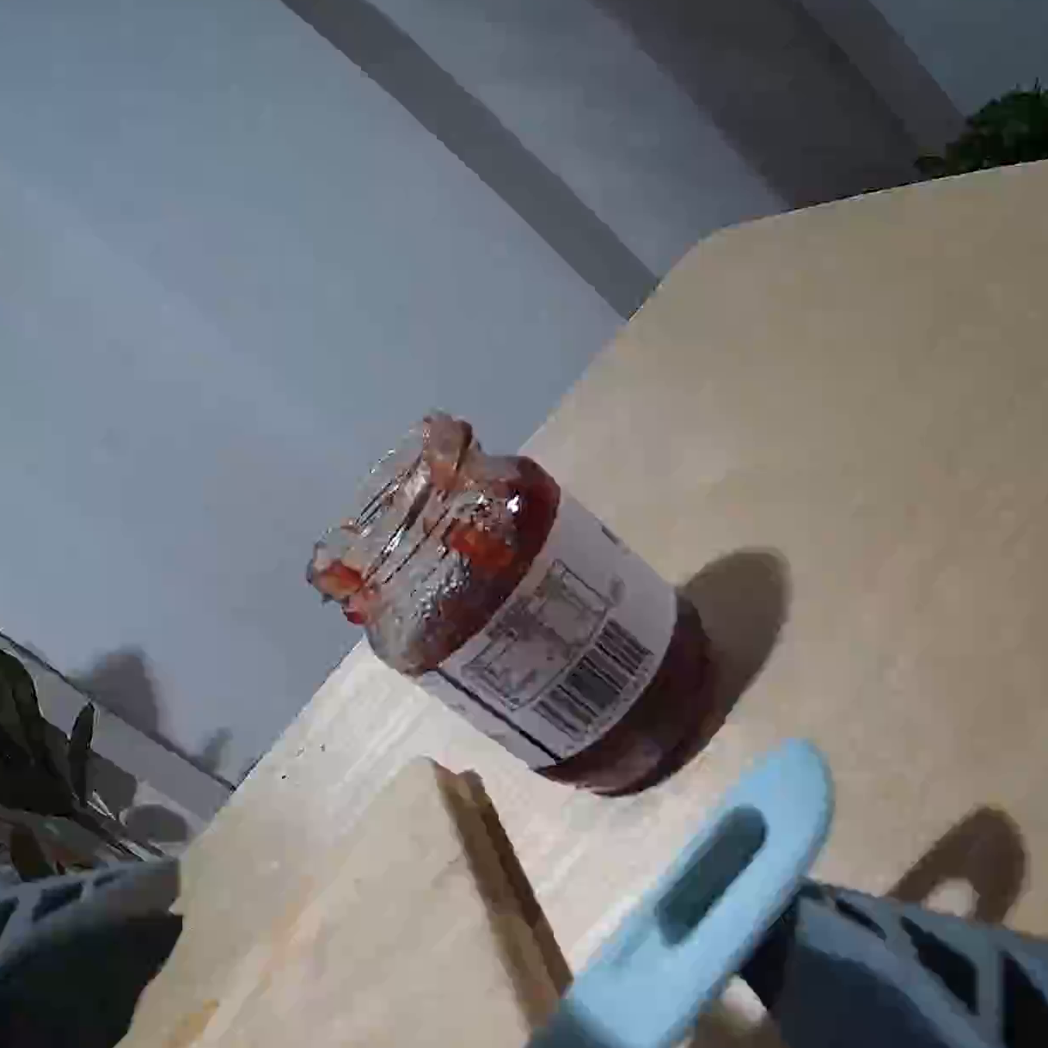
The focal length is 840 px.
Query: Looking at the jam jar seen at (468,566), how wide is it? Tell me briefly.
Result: 2.1 inches, roughly.
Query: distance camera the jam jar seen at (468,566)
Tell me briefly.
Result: Its depth is about 6.8 inches.
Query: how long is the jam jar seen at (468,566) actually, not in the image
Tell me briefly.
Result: around 3.8 inches
